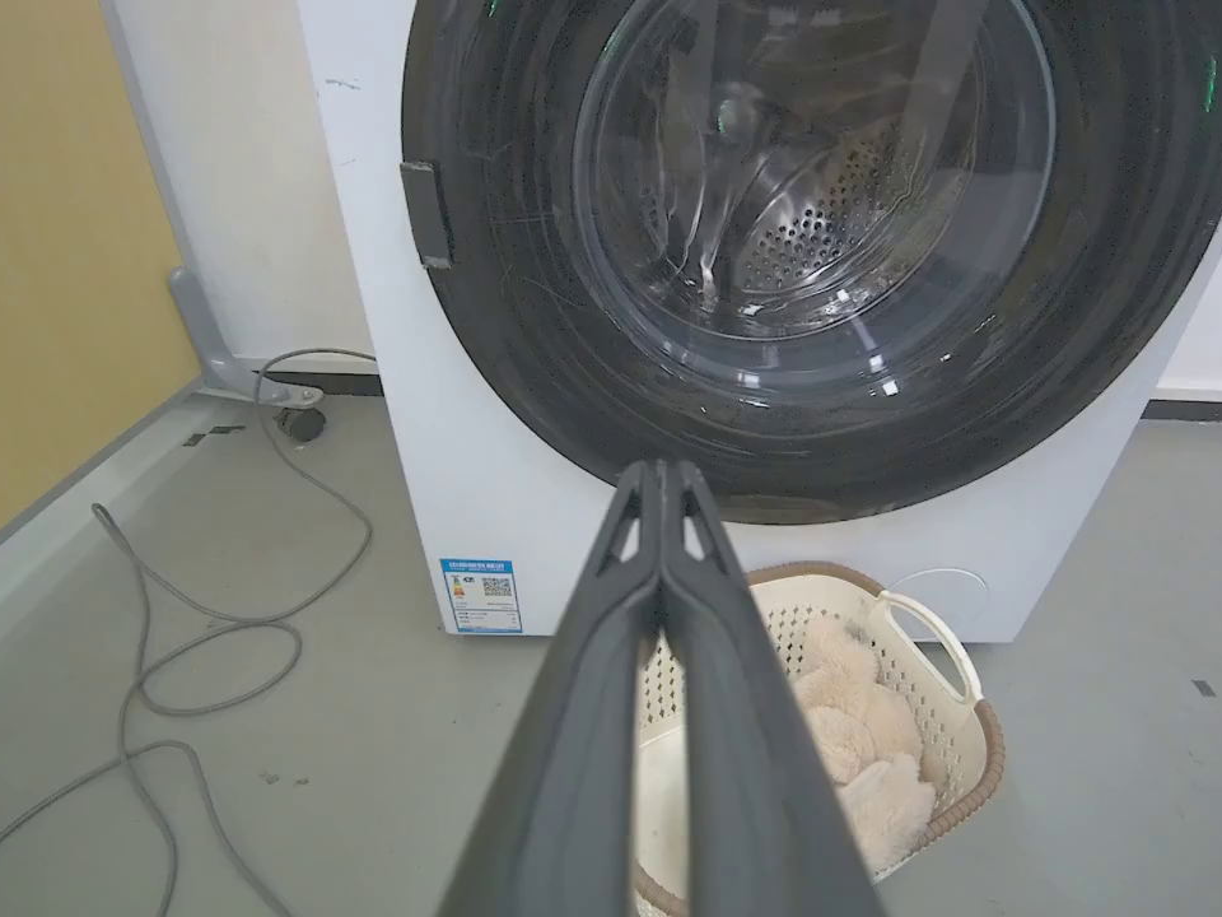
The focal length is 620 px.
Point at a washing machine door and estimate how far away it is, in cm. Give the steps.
Pixel: (500, 319)
Edge pixels: (421, 262), (1198, 262)
Size in pixels = 1198 - 421 = 777 px
Actual size ≈ 49.3 cm
Distance from the camera = focal length × actual size / size in pixels = 620 × 49.3 / 777 = 39.3 cm
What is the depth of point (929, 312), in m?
0.48
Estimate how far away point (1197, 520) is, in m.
0.90
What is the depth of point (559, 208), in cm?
41.3
